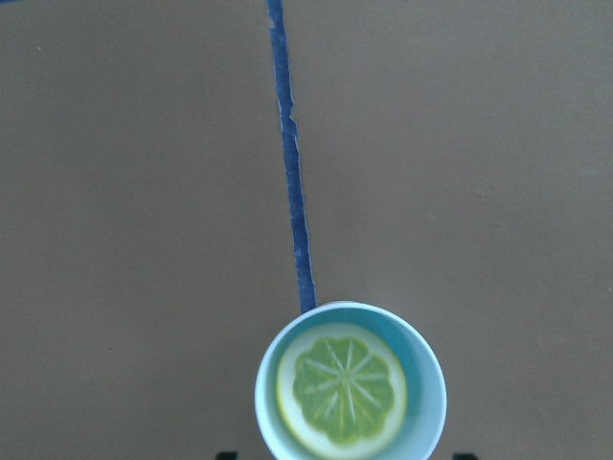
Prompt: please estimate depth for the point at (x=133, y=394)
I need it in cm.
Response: 26.8

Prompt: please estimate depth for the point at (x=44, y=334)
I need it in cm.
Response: 27.2

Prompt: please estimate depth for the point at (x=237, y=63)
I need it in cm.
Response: 27.0

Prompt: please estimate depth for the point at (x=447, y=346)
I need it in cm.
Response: 25.8

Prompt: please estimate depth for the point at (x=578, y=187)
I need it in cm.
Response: 25.7

